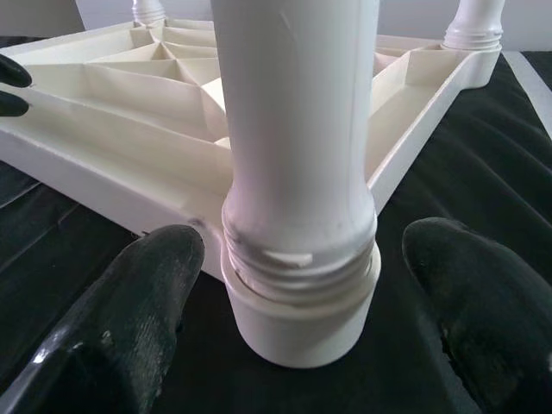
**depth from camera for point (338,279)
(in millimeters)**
about 91 mm

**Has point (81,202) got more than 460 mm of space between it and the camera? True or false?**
false

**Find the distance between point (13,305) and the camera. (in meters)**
about 0.152 m

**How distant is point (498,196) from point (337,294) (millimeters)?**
about 144 mm

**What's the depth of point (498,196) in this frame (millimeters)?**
about 190 mm

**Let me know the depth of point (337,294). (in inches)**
about 3.7 in

